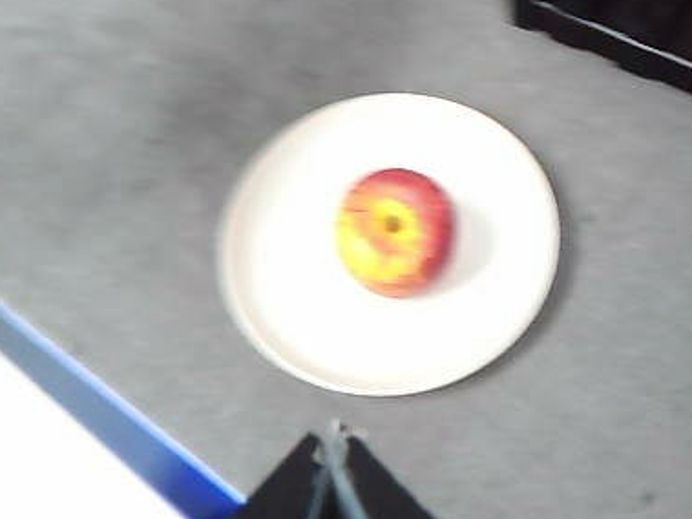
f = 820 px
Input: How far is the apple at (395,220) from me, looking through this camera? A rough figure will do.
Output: 0.45 meters
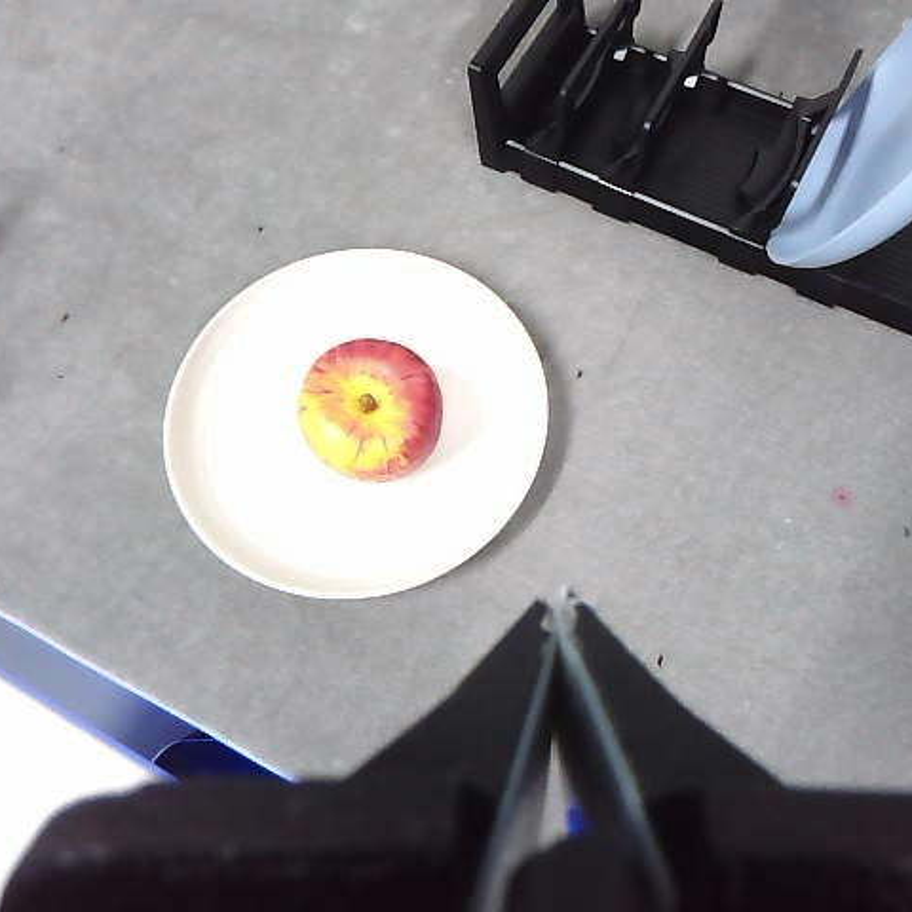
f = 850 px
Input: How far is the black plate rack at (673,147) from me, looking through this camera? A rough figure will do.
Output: 0.54 meters
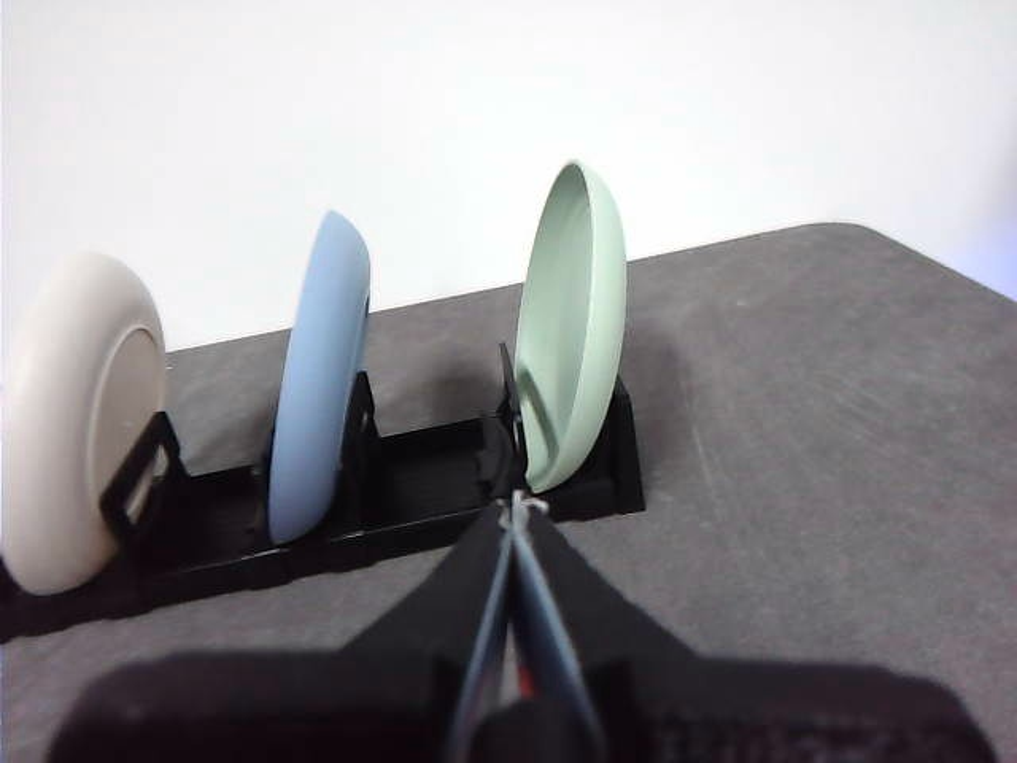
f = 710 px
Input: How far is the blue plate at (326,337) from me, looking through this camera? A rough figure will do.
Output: 0.35 meters
